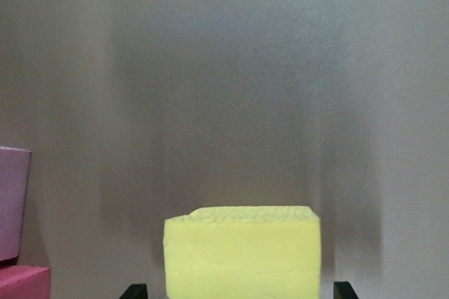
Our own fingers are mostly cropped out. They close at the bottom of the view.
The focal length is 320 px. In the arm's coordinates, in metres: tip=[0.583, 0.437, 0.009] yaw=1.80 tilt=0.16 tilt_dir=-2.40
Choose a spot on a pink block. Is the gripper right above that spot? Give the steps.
Pink block: at (13, 158)
Where the gripper would land: (241, 286)
Offset right in the picture ~ -0.128 m
Offset up in the picture ~ 0.070 m
Picture right, in the arm's axes = (cos(yaw), sin(yaw)) = (cos(1.80), sin(1.80)) = (-0.227, 0.974)
Picture up, in the arm's axes = (-sin(yaw), cos(yaw)) = (-0.974, -0.227)
Move = offset right * picture right + offset up * picture up = -0.128 * (-0.227, 0.974) + 0.070 * (-0.974, -0.227) = (-0.039, -0.141) m
Target = tip + move = (0.583, 0.437) + (-0.039, -0.141) = (0.544, 0.296) m
Length of the move = sqrt((-0.039)**2 + (-0.141)**2) = 0.146 m
Lined up (within 0.02 m)? 0.146 >= 0.02, so no
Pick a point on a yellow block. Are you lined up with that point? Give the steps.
Yellow block: at (242, 264)
Where the gripper would land: (241, 286)
Offset right in the picture ~ 0.008 m
Offset up in the picture ~ 0.025 m
Picture right, in the arm's axes = (cos(yaw), sin(yaw)) = (cos(1.80), sin(1.80)) = (-0.227, 0.974)
Picture up, in the arm's axes = (-sin(yaw), cos(yaw)) = (-0.974, -0.227)
Move = offset right * picture right + offset up * picture up = 0.008 * (-0.227, 0.974) + 0.025 * (-0.974, -0.227) = (-0.026, 0.002) m
Target = tip + move = (0.583, 0.437) + (-0.026, 0.002) = (0.557, 0.439) m
Length of the move = sqrt((-0.026)**2 + 0.002**2) = 0.026 m
Lined up (within 0.02 m)? 0.026 >= 0.02, so no
